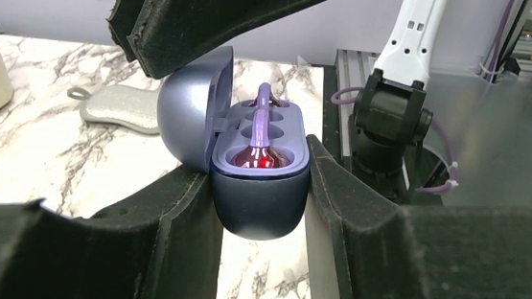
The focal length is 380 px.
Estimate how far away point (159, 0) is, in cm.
9.5
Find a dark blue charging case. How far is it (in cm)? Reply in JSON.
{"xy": [261, 202], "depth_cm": 9.5}
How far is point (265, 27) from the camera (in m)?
0.755
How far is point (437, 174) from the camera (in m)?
0.524
